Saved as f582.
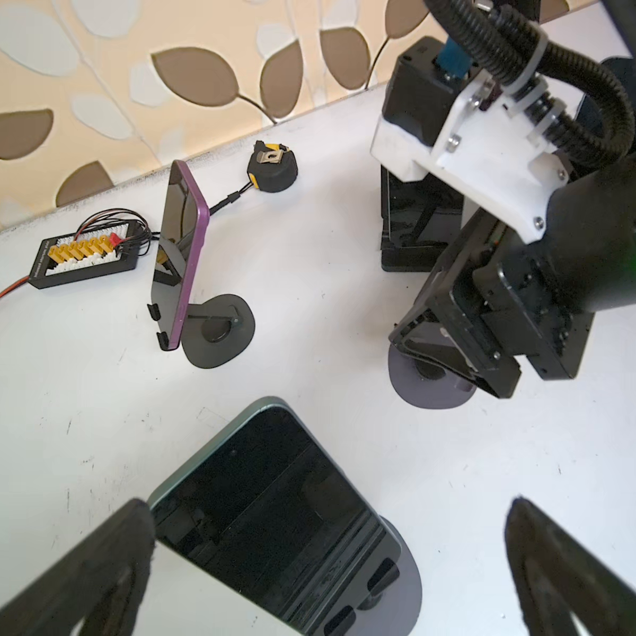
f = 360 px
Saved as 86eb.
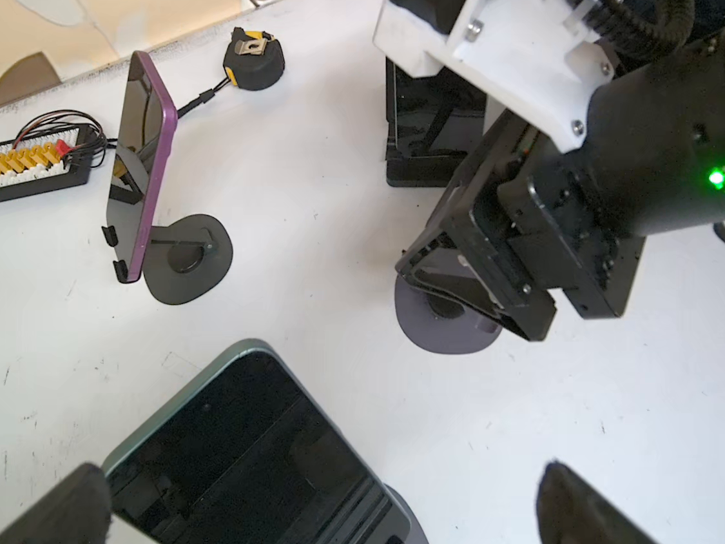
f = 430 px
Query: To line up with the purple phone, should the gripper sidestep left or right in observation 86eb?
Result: Left.
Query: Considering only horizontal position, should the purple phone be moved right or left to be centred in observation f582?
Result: Right.
